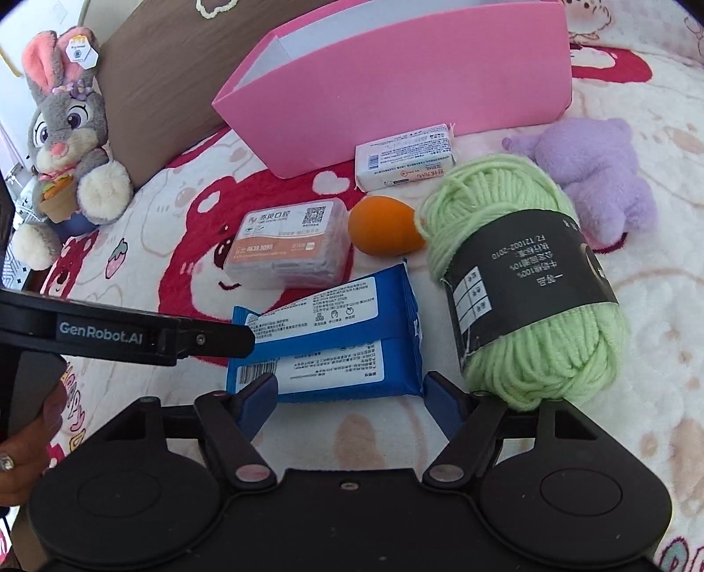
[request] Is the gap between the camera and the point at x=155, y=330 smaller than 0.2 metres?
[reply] yes
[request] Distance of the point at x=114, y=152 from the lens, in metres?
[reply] 0.482 metres
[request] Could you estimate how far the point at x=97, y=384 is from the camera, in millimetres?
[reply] 291 millimetres
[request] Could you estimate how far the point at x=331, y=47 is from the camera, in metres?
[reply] 0.176 metres
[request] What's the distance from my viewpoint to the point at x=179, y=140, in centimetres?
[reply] 46.2 centimetres
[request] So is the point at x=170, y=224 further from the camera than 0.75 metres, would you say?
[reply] no
